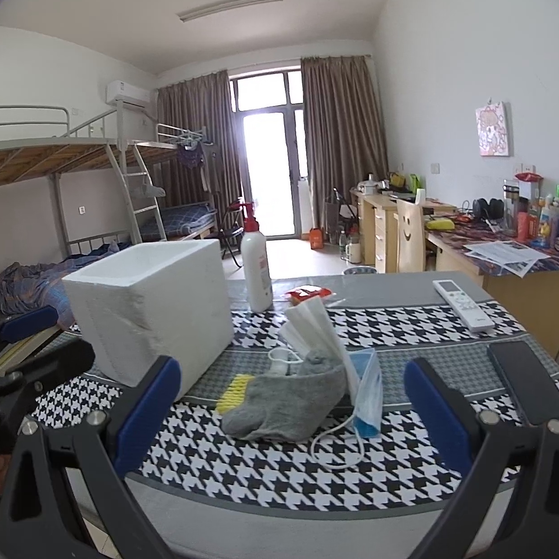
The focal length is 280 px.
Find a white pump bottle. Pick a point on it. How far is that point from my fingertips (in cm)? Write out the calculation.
Where the fingertips would meet: pixel (293, 356), depth ≈ 12.9 cm
White pump bottle: pixel (257, 266), depth ≈ 48.2 cm
Ahead = object depth - fingertip depth = 48.2 - 12.9 = 35.3 cm
Right of the fingertips ≈ -6.0 cm
Down from the fingertips ≈ -6.1 cm
Straight-line distance = √(ahead² + right² + down²) = √(35.3² + (-6.0)² + (-6.1)²) = 36.3 cm
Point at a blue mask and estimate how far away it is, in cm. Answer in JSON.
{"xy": [368, 392], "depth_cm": 25.9}
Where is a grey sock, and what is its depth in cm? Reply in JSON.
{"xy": [286, 405], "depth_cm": 24.2}
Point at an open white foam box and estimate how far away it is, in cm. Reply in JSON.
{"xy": [151, 310], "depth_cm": 26.1}
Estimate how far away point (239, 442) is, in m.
0.246
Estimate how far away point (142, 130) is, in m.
3.266
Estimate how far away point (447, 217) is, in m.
1.236
